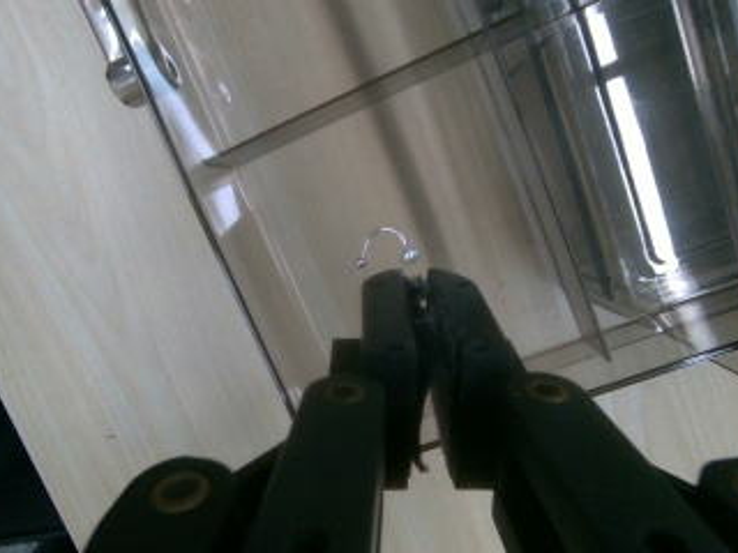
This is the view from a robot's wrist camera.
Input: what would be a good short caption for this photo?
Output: black gripper reaching for a tiny silver piece in a clear tray
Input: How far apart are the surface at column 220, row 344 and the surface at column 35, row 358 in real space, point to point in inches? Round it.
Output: Straight line: 3 inches.
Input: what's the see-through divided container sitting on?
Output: it's sitting on a pale surface with a wood grain look.
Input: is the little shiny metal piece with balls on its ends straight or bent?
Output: bent
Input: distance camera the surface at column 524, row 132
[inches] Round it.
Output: Maybe 7 inches.
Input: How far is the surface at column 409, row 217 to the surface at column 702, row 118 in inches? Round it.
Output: I'd say 4 inches.
